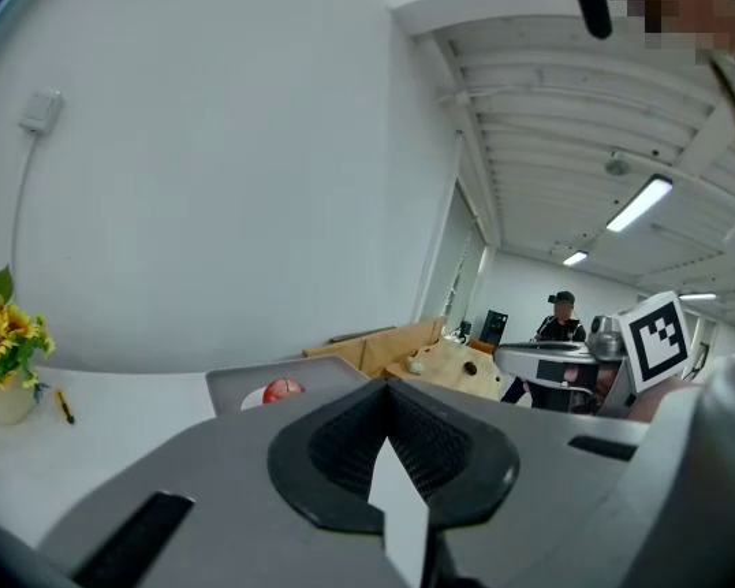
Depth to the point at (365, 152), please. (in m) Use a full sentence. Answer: The distance between the lens and the point at (365, 152) is 0.770m.
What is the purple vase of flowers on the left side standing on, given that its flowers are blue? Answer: The flowers are yellow, not blue, and they stand on a white surface.
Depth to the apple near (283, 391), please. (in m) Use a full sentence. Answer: In camera coordinates, the apple near (283, 391) has a depth of 0.342m.
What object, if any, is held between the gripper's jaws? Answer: The gripper doesn't appear to be holding any object.
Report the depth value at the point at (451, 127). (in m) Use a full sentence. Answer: The range from the camera to the point at (451, 127) is 1.282m.
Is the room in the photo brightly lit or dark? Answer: Brightly lit
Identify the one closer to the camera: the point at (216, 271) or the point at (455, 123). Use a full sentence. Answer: Of the point at (216, 271) and the point at (455, 123), the lower depth value goes to the point at (216, 271).
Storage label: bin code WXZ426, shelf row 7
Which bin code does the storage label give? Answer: WXZ426
